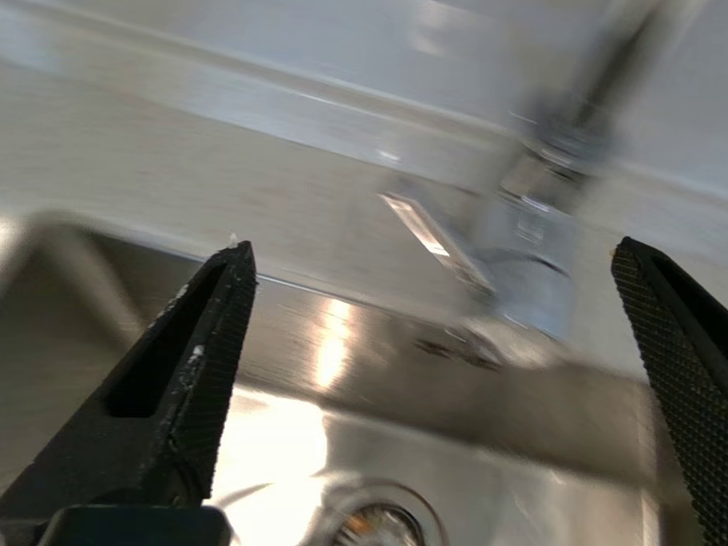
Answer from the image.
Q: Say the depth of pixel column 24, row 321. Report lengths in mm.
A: 312 millimeters
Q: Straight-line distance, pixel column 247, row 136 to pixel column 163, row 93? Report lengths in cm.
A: 5.7 centimeters
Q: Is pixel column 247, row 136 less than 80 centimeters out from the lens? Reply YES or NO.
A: YES
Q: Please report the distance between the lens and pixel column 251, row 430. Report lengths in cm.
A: 46.8 centimeters
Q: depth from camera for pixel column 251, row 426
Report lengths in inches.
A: 18.5 inches
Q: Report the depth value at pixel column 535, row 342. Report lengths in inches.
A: 8.7 inches
